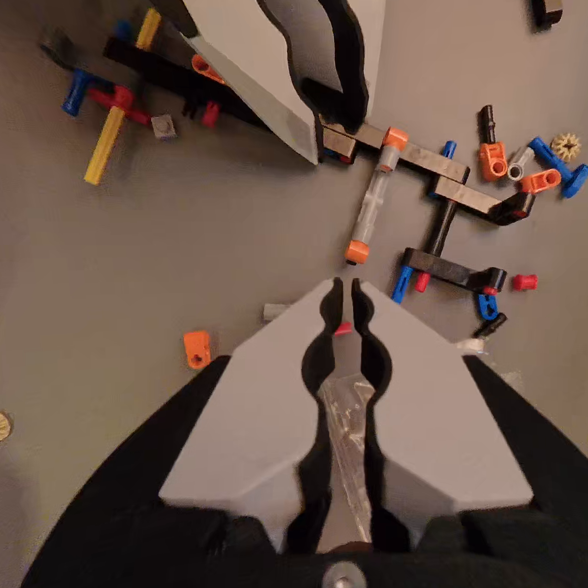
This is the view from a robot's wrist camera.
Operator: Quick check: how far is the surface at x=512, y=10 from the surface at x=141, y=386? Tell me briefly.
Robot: About 22.8 cm.
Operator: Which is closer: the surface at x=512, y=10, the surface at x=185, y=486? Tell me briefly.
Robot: The surface at x=185, y=486 is closest.
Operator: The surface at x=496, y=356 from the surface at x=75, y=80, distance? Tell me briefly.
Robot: Somewhere around 20.6 cm.
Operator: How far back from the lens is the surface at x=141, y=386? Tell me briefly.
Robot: The surface at x=141, y=386 sits about 17.8 cm away.
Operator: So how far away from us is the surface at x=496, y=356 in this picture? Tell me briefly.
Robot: I'd estimate 16.6 cm.
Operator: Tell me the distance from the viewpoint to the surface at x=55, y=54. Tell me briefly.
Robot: The depth is 15.9 cm.
